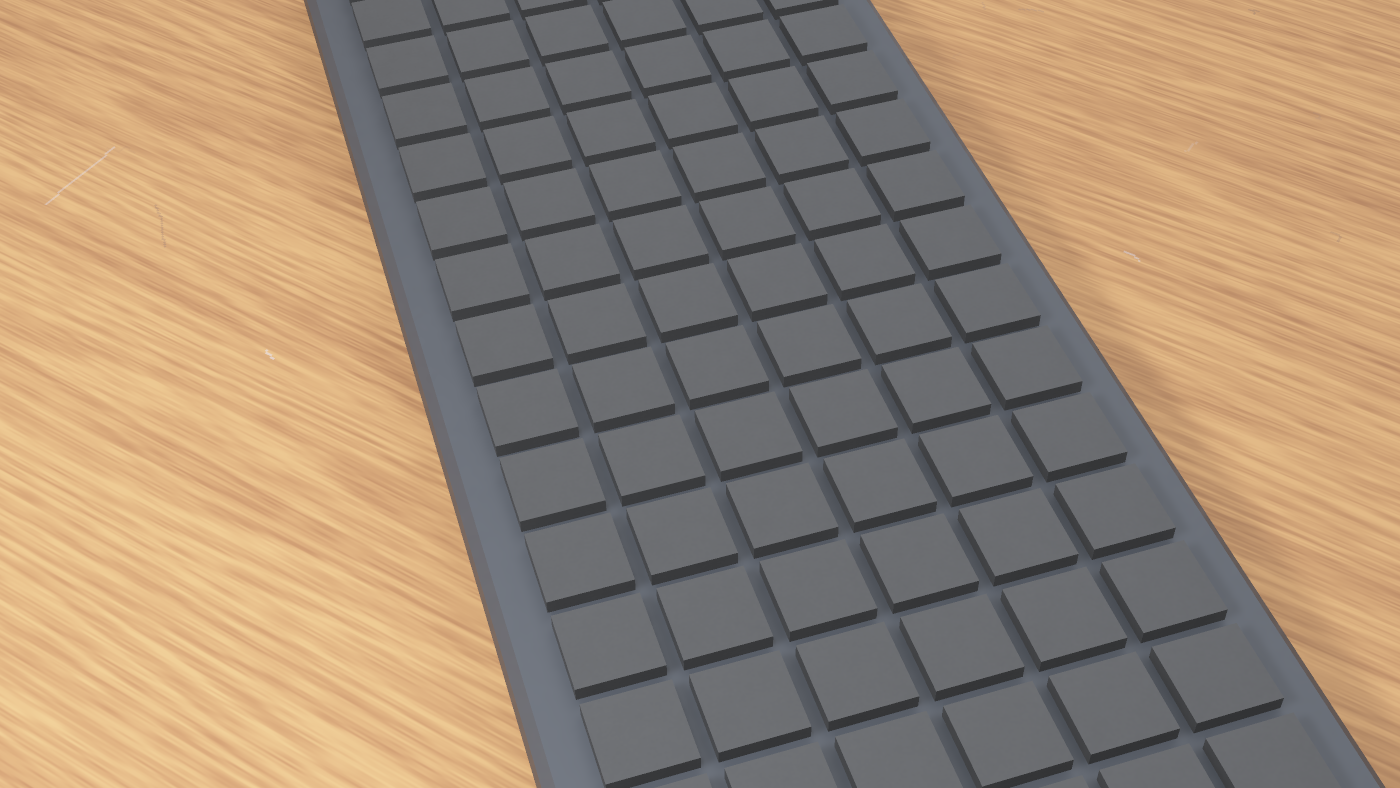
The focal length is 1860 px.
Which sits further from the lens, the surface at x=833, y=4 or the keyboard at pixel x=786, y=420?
surface at x=833, y=4
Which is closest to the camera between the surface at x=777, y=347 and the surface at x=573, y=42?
surface at x=777, y=347
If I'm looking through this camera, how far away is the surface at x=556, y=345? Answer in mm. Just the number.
370
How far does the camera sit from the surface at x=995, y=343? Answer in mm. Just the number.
365
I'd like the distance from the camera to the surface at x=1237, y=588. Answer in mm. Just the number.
327
